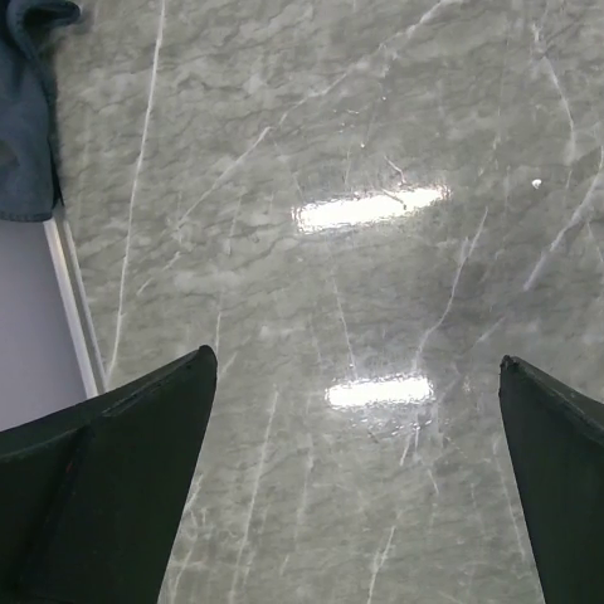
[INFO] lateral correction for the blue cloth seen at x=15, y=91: Left
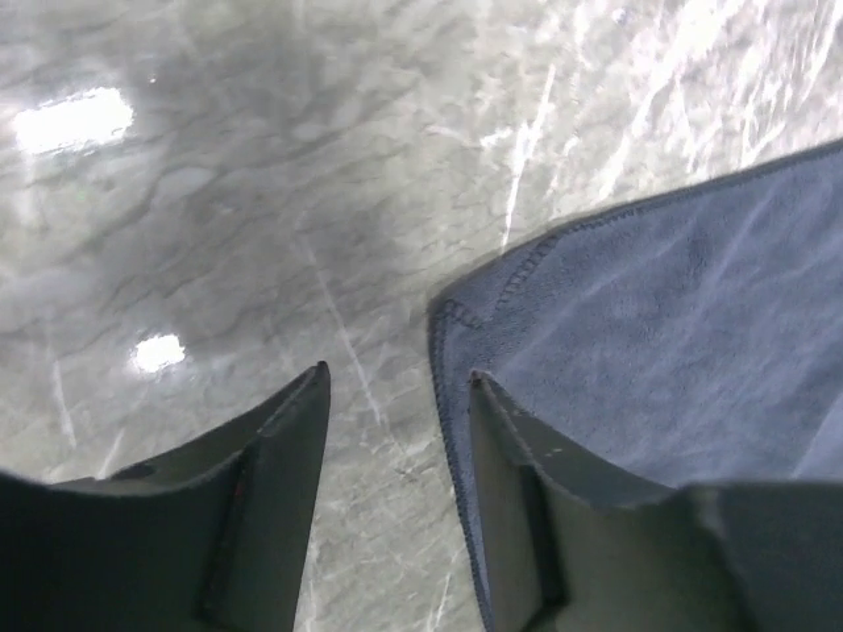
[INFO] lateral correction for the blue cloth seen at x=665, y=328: Right
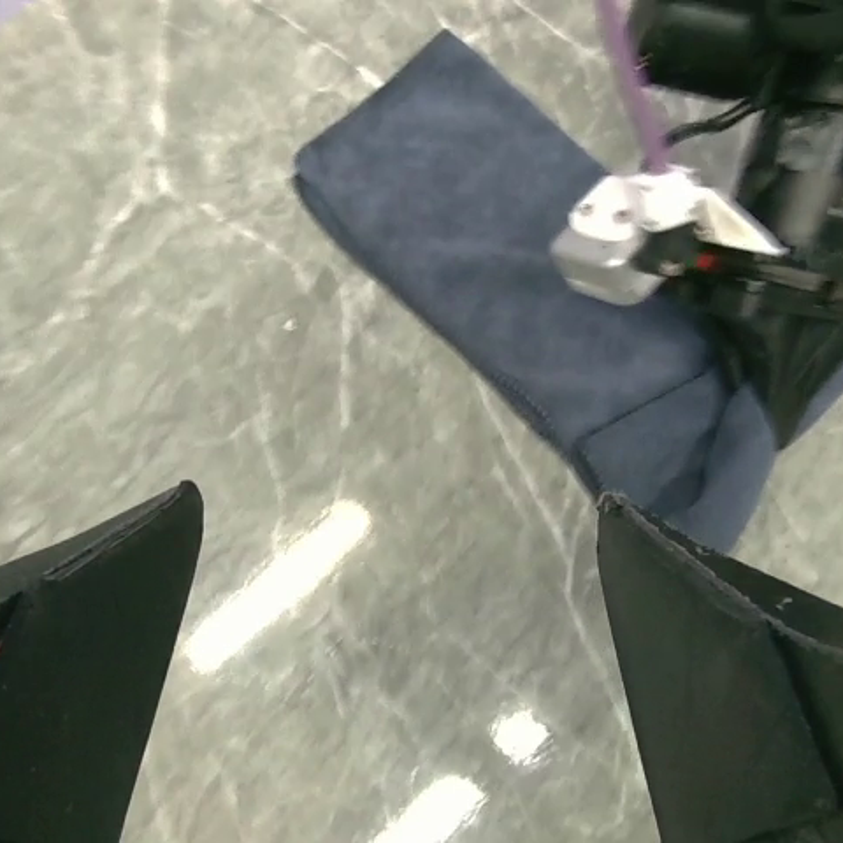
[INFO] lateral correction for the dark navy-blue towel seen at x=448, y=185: Right
